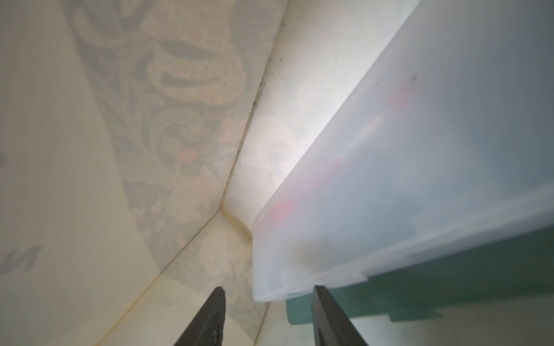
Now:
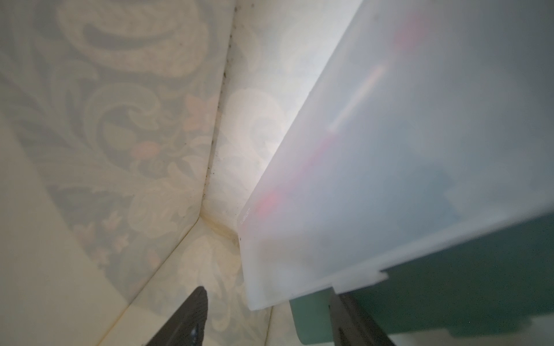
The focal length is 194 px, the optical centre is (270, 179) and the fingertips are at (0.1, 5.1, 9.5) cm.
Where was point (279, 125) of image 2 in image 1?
[290, 149]
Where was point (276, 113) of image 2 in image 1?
[290, 139]
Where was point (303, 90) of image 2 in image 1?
[313, 126]
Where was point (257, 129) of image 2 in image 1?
[273, 149]
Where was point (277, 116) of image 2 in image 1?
[290, 142]
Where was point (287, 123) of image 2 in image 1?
[299, 148]
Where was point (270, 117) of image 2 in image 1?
[285, 141]
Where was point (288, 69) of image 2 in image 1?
[302, 108]
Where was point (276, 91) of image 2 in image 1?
[291, 122]
